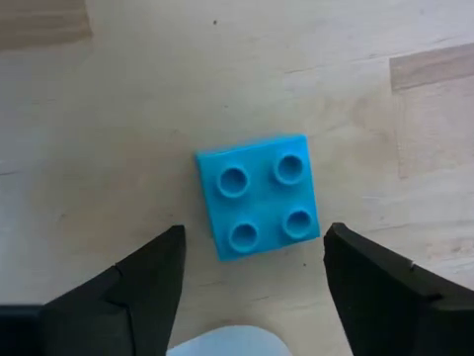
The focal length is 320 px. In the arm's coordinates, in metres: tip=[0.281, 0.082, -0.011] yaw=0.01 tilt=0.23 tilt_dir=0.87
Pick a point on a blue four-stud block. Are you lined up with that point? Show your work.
Blue four-stud block: at (258, 196)
Spot straight below the gripper: (253, 236)
Gap right in the image ≈ -0.003 m
Gap up in the image ≈ 0.017 m
Image right, in the arm's axes = (cos(yaw), sin(yaw)) = (cos(0.01), sin(0.01)) = (1.000, 0.010)
Image up, in the arm's axes = (-sin(yaw), cos(yaw)) = (-0.010, 1.000)
Move = gap right * image right + gap up * image up = -0.003 * (1.000, 0.010) + 0.017 * (-0.010, 1.000) = (-0.003, 0.017) m
Target = tip + move = (0.281, 0.082) + (-0.003, 0.017) = (0.278, 0.099) m
Length of the move = sqrt((-0.003)^2 + 0.017^2) = 0.017 m
Lined up (within 0.02 m)? 0.017 < 0.02, so yes
